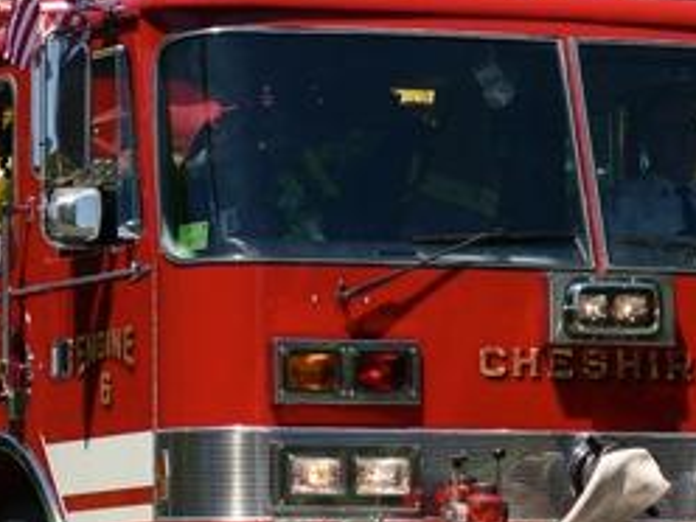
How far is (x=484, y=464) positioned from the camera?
14016 mm

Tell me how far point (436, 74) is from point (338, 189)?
60cm

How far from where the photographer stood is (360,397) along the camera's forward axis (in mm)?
13908

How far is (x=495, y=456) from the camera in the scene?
46.0 feet

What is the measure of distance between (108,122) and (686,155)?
1.96 meters

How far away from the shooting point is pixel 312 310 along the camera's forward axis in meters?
13.9

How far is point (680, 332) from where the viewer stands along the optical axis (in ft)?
47.0

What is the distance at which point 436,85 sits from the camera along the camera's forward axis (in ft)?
47.4

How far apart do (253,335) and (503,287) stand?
2.87 feet

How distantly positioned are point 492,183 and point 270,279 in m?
0.91

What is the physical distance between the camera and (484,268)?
556 inches

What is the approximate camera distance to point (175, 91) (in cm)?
1414

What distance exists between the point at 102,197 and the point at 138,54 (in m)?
0.48

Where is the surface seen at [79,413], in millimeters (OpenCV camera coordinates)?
(-888, 507, 14494)

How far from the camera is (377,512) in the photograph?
13838mm

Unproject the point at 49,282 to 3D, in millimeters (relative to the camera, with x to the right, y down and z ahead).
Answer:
(-1009, 71, 14768)

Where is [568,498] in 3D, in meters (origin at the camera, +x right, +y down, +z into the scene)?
(0.71, 0.76, 14.06)

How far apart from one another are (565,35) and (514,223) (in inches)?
29.2
